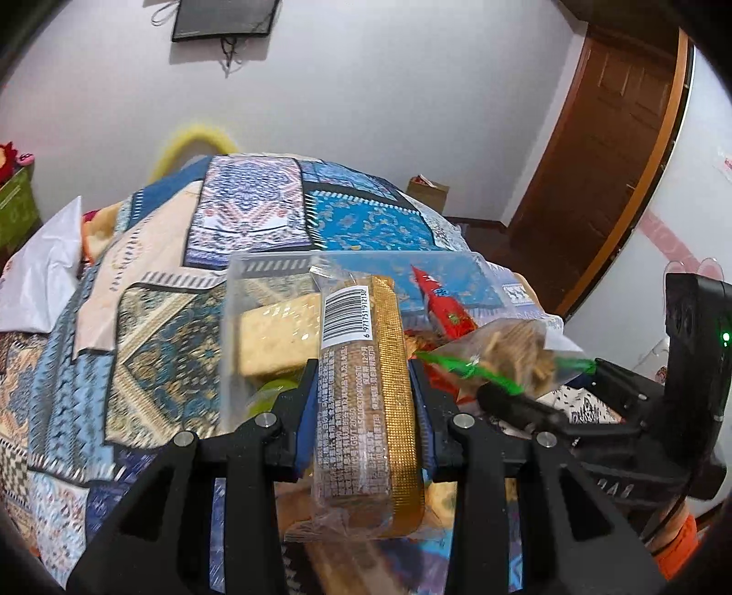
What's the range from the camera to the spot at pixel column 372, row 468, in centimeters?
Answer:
about 7.6 cm
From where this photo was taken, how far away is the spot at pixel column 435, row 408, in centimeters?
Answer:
about 8.4 cm
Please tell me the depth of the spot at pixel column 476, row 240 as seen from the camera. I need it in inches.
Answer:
about 74.7 in
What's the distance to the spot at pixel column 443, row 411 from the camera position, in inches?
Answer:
about 3.3 in
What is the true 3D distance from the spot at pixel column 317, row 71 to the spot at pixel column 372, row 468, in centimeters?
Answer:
about 130.8 cm
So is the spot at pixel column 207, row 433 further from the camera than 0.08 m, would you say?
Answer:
yes
